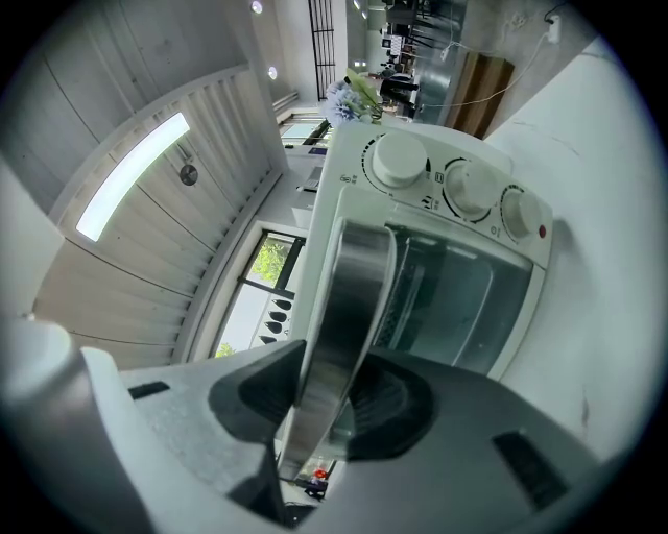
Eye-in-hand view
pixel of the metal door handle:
(x=350, y=301)
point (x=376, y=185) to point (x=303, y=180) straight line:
302.8 cm
